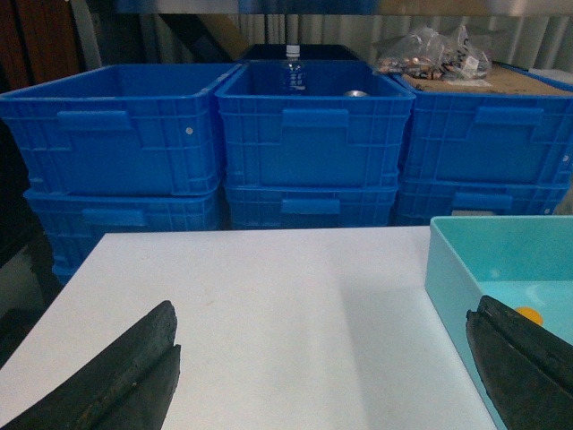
depth reading for the box at x=443, y=270 (centimetres)	40.3
depth reading for pixel x=517, y=122 (centimetres)	58.7
depth reading for pixel x=353, y=390 (centimetres)	34.7
depth reading for pixel x=302, y=139 (centimetres)	58.4
depth reading for pixel x=401, y=85 (centimetres)	66.2
